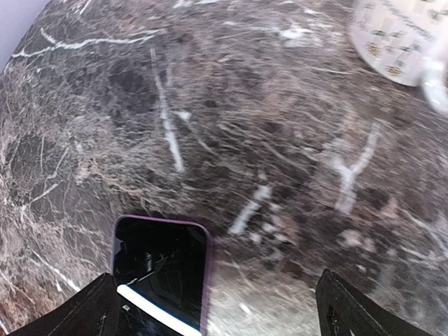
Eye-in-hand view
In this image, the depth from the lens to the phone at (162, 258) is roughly 0.154 meters.
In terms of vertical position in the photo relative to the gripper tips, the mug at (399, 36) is further up.
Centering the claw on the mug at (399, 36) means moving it 0.112 meters right and 0.116 meters up.
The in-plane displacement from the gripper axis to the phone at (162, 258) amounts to 0.038 meters left and 0.035 meters down.
